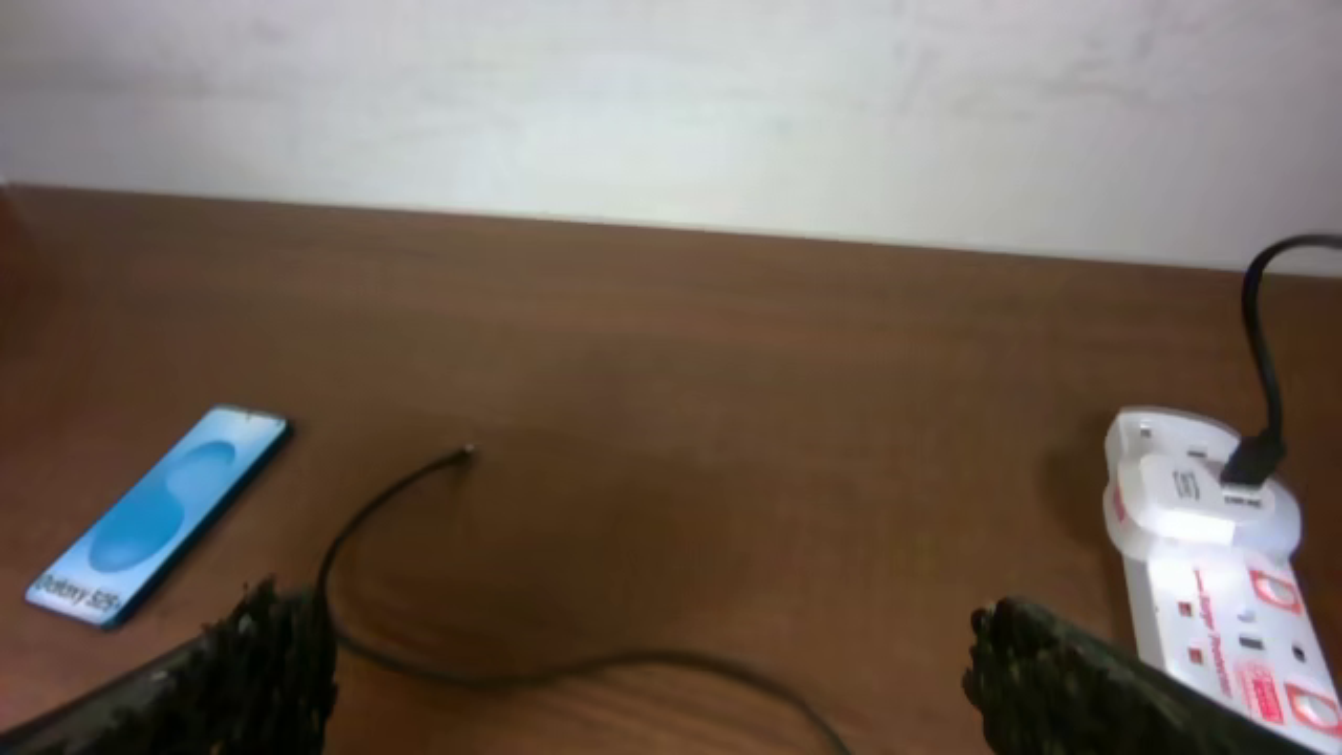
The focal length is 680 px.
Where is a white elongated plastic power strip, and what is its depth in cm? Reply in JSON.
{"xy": [1204, 535], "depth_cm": 30.3}
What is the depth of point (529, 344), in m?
0.525
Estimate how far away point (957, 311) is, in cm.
50.7
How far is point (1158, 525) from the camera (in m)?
0.308
